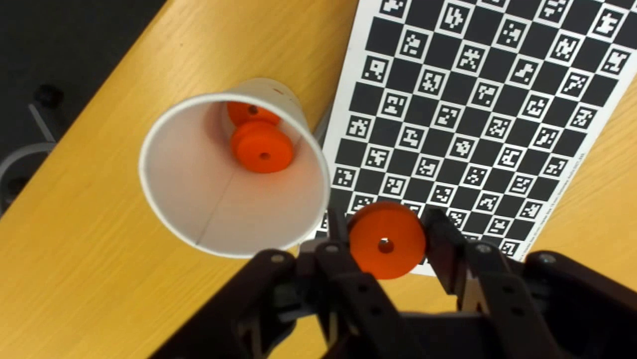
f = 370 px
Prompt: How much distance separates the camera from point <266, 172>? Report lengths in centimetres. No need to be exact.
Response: 26cm

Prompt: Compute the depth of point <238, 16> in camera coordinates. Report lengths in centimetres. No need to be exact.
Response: 24cm

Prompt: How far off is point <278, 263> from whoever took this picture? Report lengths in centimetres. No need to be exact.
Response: 11cm

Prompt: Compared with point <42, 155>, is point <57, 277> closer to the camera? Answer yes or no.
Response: yes

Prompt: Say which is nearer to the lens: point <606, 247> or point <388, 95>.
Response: point <388, 95>

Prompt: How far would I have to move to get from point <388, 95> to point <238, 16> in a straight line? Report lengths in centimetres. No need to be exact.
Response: 11cm

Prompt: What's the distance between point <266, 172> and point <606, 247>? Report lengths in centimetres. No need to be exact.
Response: 31cm

